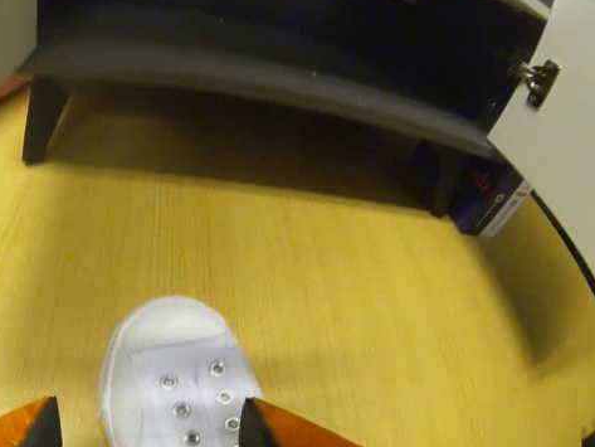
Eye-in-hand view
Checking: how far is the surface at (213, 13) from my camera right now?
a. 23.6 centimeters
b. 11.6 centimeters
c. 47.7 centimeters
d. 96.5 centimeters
c
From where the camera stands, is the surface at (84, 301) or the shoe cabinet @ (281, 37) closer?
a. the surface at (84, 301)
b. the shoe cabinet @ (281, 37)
a
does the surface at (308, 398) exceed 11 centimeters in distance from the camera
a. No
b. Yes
b
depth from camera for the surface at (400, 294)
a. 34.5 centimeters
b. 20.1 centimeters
a
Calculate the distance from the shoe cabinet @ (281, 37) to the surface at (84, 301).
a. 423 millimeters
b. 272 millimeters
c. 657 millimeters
a
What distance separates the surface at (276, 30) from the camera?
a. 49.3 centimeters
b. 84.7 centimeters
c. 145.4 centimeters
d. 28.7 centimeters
a
